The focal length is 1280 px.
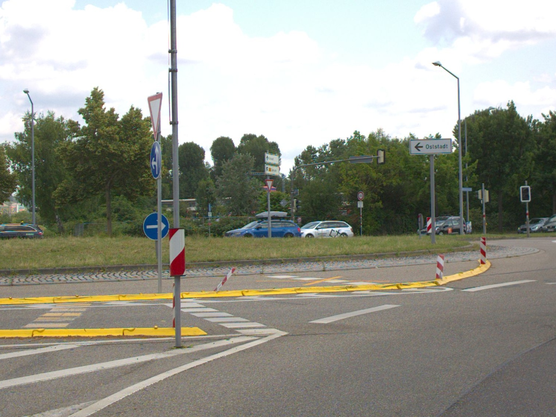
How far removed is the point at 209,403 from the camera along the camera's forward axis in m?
9.90

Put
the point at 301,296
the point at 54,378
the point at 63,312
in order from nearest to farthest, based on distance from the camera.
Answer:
the point at 54,378
the point at 63,312
the point at 301,296

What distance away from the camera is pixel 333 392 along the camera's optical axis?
10.4 metres

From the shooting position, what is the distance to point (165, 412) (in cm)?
938

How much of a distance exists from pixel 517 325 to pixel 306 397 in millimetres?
6637

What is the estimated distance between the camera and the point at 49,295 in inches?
818

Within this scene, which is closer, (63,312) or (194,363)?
(194,363)

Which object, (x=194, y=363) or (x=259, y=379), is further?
(x=194, y=363)

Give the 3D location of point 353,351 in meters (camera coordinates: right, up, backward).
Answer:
(0.78, -1.48, -13.30)

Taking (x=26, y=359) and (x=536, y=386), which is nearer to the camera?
(x=536, y=386)

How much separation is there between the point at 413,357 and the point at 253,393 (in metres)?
2.85

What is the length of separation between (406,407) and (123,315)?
7.99 m

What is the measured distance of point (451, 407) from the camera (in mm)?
9793

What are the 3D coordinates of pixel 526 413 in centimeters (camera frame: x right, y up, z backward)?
(186, -153, -959)

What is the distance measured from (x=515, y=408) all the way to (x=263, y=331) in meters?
5.67

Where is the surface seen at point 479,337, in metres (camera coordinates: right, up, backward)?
(2.33, -1.48, -14.83)

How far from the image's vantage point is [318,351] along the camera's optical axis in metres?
13.3

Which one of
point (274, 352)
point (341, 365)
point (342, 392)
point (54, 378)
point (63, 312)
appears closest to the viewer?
point (342, 392)

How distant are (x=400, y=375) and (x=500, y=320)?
5.51 m

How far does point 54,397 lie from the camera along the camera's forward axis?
1014 centimetres

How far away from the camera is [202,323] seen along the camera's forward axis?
16022 millimetres

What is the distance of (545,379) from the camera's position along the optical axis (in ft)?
37.2

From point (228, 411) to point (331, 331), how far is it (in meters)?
5.77
